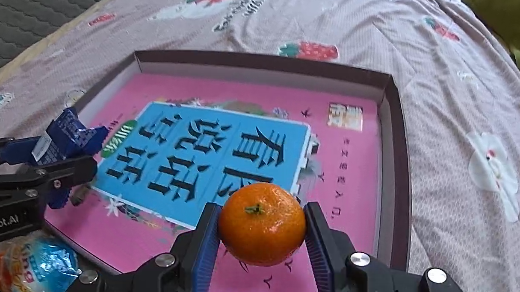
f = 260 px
(1) If the packet at x=62, y=139 gets picked up only if it is not closer to the camera than the orange tangerine at x=262, y=223, does the packet at x=62, y=139 get picked up?
Solution: yes
(2) With the camera looking straight north, which compass direction, west or east, leads from the packet at x=62, y=139 toward the orange tangerine at x=262, y=223?
Solution: east
(3) If a grasp were aimed at the exact centre of this view, on which side of the packet at x=62, y=139 would the gripper close, left or right?
Solution: right
